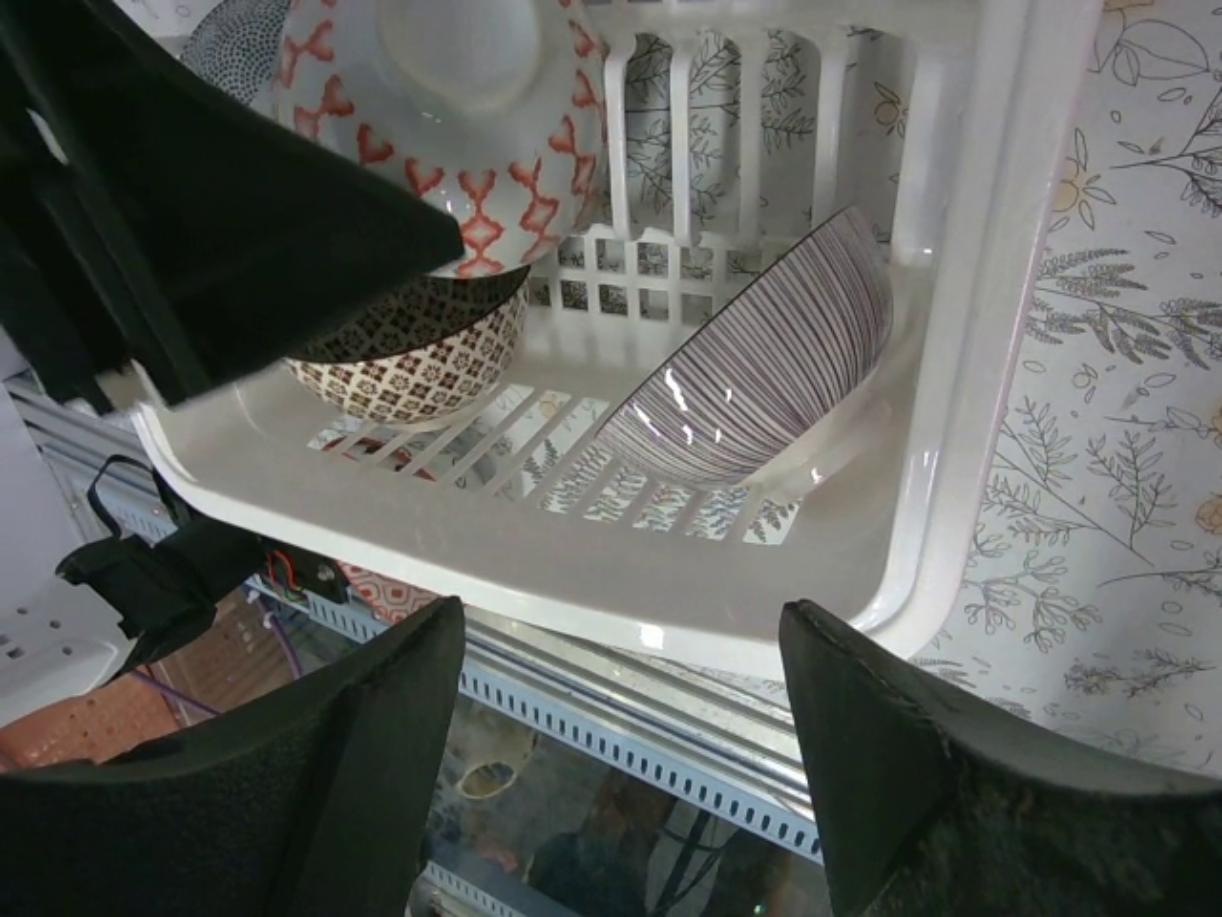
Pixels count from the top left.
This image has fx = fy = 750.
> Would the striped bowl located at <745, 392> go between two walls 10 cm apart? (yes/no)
yes
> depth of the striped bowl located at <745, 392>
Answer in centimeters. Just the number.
21.1
